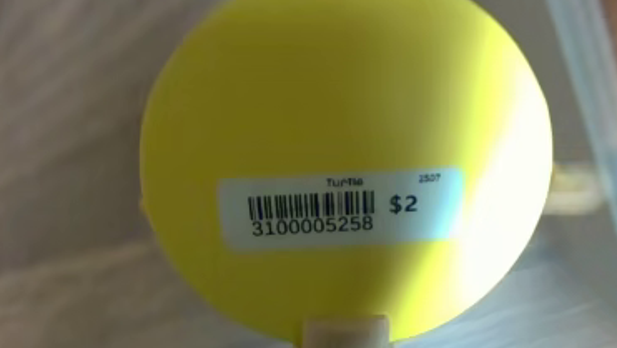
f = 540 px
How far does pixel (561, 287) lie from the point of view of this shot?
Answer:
26.7 cm
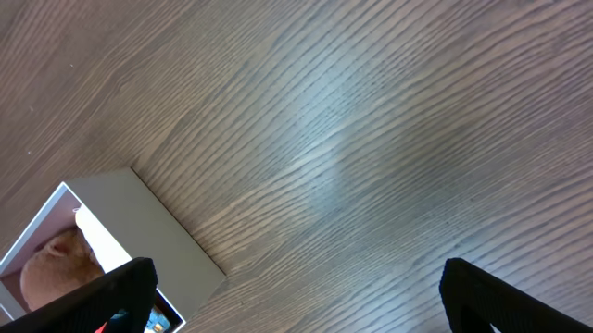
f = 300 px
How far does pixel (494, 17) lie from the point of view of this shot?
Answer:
27.3 cm
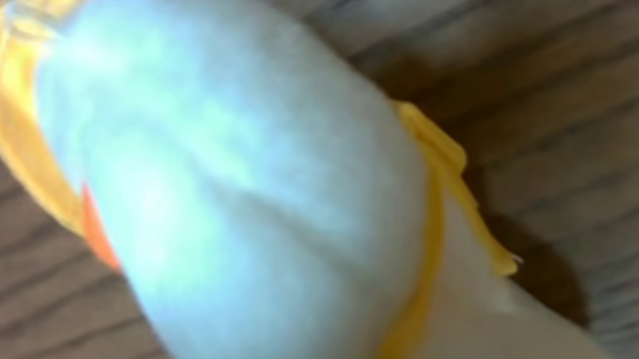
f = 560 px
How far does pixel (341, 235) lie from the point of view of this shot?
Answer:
9.9 cm
